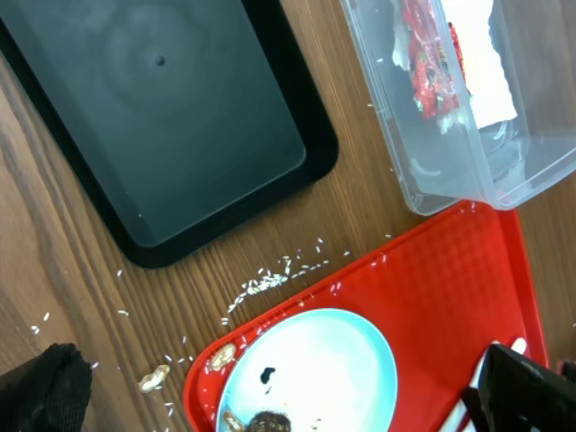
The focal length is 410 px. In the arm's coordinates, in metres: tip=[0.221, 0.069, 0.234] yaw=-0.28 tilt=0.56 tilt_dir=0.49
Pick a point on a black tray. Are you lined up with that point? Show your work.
Black tray: at (224, 99)
Spot straight below the gripper: (153, 240)
Offset right in the picture ≈ 0.057 m
Offset up in the picture ≈ 0.114 m
Picture right, in the arm's axes = (cos(yaw), sin(yaw)) = (cos(-0.28), sin(-0.28)) = (0.961, -0.276)
Picture up, in the arm's axes = (-sin(yaw), cos(yaw)) = (0.276, 0.961)
Move = offset right * picture right + offset up * picture up = 0.057 * (0.961, -0.276) + 0.114 * (0.276, 0.961) = (0.086, 0.094) m
Target = tip + move = (0.221, 0.069) + (0.086, 0.094) = (0.307, 0.163) m
Length of the move = sqrt(0.086^2 + 0.094^2) = 0.127 m
Lined up (within 0.02 m)? 0.127 >= 0.02, so no
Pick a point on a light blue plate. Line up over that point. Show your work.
Light blue plate: at (330, 388)
Spot straight below the gripper: (153, 240)
Offset right in the picture ≈ 0.160 m
Offset up in the picture ≈ -0.150 m
Picture right, in the arm's axes = (cos(yaw), sin(yaw)) = (cos(-0.28), sin(-0.28)) = (0.961, -0.276)
Picture up, in the arm's axes = (-sin(yaw), cos(yaw)) = (0.276, 0.961)
Move = offset right * picture right + offset up * picture up = 0.160 * (0.961, -0.276) + (-0.150) * (0.276, 0.961) = (0.112, -0.188) m
Target = tip + move = (0.221, 0.069) + (0.112, -0.188) = (0.333, -0.119) m
Length of the move = sqrt(0.112^2 + (-0.188)^2) = 0.219 m
Lined up before moving (within 0.02 m)? 0.219 >= 0.02, so no
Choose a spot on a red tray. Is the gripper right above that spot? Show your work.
Red tray: at (440, 288)
Spot straight below the gripper: (153, 240)
Offset right in the picture ≈ 0.299 m
Offset up in the picture ≈ -0.066 m
Picture right, in the arm's axes = (cos(yaw), sin(yaw)) = (cos(-0.28), sin(-0.28)) = (0.961, -0.276)
Picture up, in the arm's axes = (-sin(yaw), cos(yaw)) = (0.276, 0.961)
Move = offset right * picture right + offset up * picture up = 0.299 * (0.961, -0.276) + (-0.066) * (0.276, 0.961) = (0.269, -0.146) m
Target = tip + move = (0.221, 0.069) + (0.269, -0.146) = (0.490, -0.077) m
Length of the move = sqrt(0.269^2 + (-0.146)^2) = 0.306 m
Lined up (within 0.02 m)? 0.306 >= 0.02, so no
